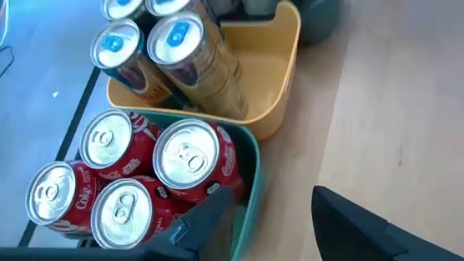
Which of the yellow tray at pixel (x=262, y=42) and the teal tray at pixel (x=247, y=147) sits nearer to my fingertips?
teal tray
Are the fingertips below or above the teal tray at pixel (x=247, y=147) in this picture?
Below
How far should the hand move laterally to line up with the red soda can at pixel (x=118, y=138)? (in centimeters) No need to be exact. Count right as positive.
-11
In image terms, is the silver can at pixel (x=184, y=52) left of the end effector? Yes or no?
Yes
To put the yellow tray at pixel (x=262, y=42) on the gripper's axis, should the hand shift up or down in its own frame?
up
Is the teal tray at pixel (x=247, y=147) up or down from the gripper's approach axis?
down
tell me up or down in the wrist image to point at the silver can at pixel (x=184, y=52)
up
